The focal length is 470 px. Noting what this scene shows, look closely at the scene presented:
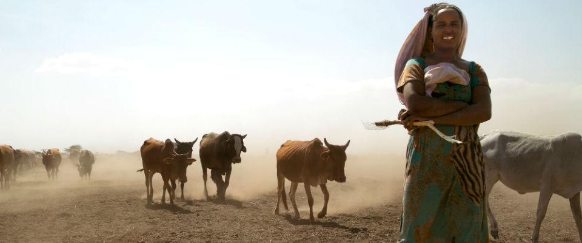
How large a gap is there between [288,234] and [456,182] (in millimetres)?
6516

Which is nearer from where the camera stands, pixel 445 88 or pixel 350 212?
pixel 445 88

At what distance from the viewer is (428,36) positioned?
12.5 ft

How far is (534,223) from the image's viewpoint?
10.6 metres

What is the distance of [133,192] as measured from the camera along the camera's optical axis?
61.7ft

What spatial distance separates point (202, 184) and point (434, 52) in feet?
62.5

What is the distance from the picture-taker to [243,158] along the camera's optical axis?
209 feet

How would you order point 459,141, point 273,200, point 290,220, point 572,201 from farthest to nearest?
point 273,200, point 290,220, point 572,201, point 459,141

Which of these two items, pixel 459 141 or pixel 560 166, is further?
pixel 560 166

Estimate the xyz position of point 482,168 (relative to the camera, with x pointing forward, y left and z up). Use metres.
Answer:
(3.47, -1.41, -0.35)

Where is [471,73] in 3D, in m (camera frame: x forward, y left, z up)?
(3.60, -1.38, 0.36)

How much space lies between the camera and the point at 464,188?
3.35 metres

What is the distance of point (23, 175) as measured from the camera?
3528 centimetres

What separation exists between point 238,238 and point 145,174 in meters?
7.70

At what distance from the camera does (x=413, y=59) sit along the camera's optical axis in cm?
364

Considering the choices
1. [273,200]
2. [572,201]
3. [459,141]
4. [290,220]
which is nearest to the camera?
[459,141]

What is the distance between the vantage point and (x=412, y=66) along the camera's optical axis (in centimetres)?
355

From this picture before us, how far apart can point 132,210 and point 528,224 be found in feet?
33.8

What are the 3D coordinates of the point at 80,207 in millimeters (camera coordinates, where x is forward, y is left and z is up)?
(13891, 6212, -2530)

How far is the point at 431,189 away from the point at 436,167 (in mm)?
163

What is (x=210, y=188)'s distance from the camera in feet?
70.9

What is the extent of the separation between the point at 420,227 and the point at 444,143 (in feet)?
2.06
